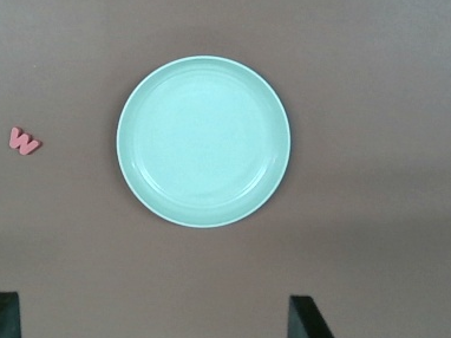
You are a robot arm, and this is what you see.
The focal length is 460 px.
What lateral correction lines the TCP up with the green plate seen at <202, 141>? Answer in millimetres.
Looks like 31mm to the right.
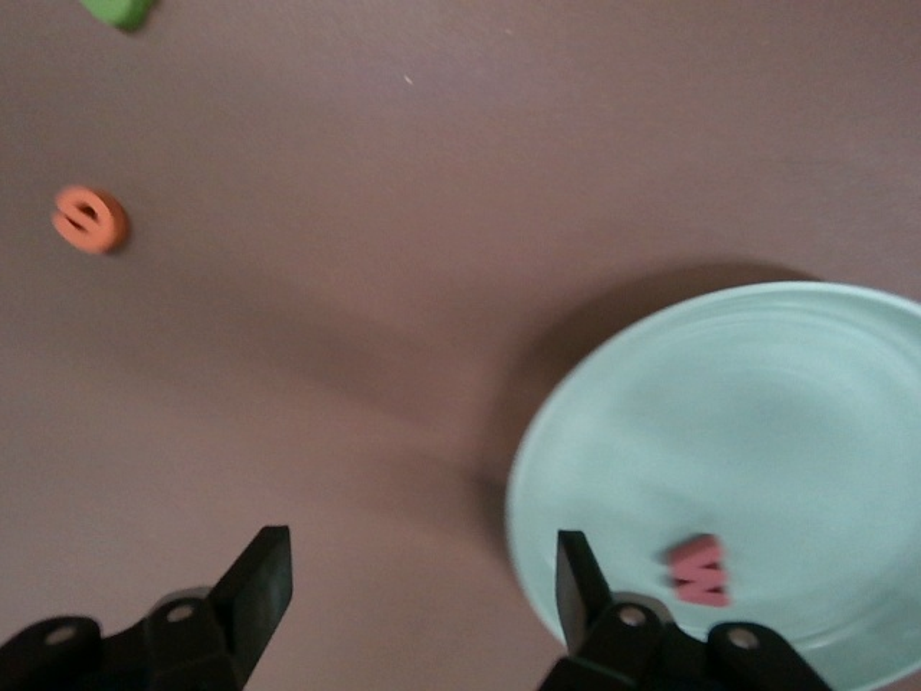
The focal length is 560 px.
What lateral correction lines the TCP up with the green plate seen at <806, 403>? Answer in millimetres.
Looks like 151mm to the right.
